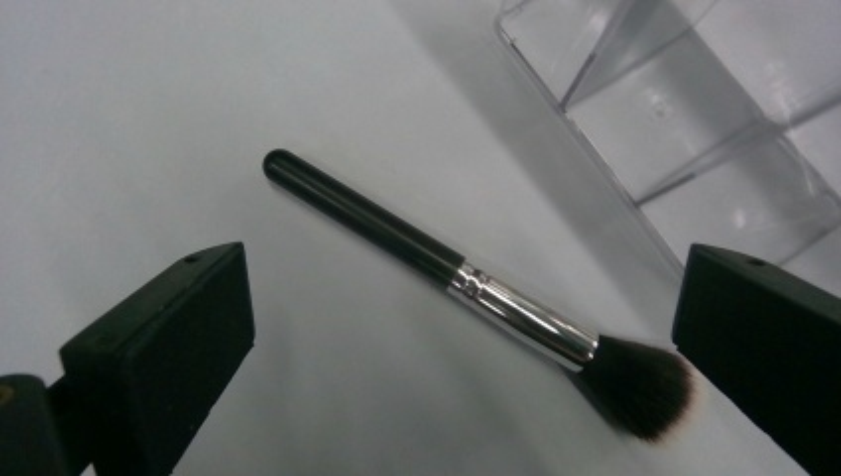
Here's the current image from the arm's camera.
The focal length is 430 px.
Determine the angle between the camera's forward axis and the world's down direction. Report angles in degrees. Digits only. 9
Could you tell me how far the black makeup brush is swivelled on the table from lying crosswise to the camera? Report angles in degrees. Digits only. 28
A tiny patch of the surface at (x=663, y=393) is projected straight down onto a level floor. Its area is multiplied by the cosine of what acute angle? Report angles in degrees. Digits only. 15
